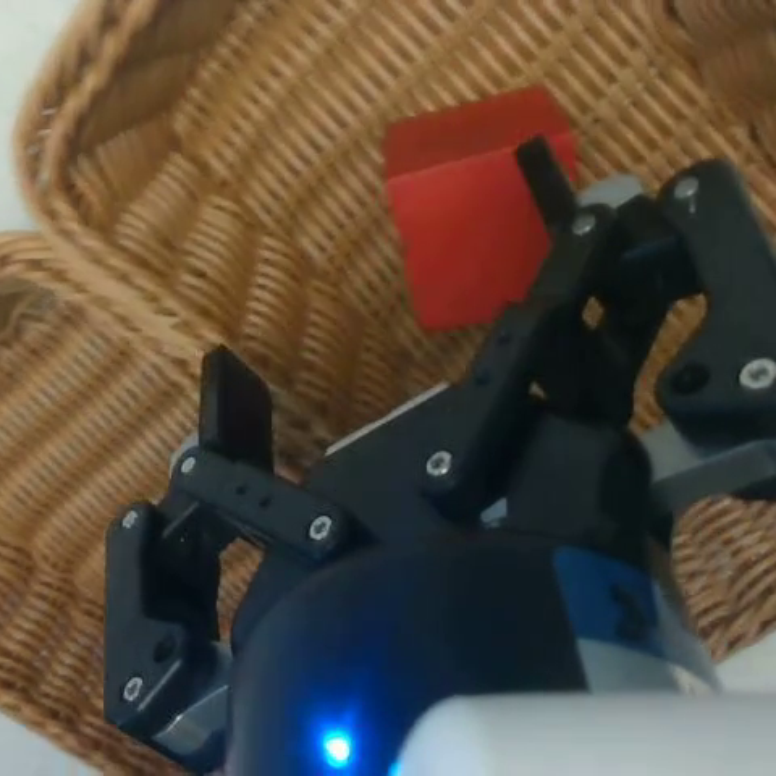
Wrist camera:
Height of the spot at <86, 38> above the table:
3 in
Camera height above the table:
13 in
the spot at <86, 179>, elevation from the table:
2 in
